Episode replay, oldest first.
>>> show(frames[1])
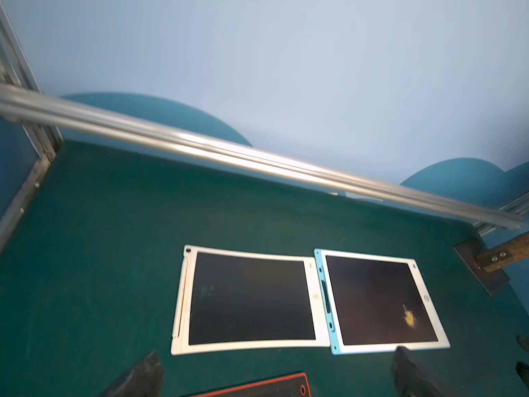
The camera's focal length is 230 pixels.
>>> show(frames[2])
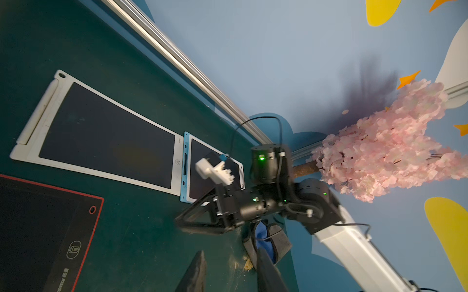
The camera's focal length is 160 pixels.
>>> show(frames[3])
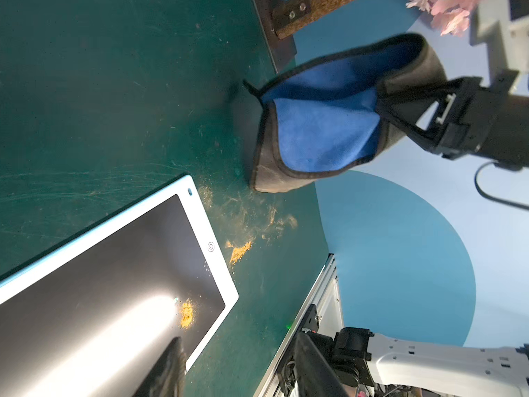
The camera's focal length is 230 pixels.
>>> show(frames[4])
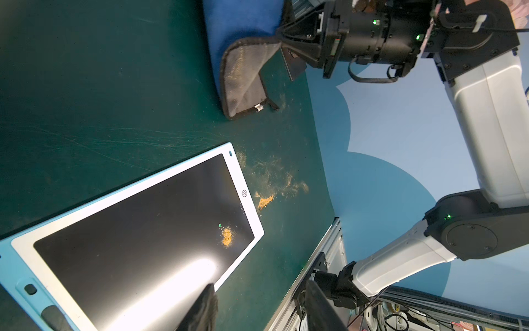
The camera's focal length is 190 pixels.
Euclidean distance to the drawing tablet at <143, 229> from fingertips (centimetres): 18.7
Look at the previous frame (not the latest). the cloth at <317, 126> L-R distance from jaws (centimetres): right: 9.6
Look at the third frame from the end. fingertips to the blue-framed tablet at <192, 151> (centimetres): 36.5
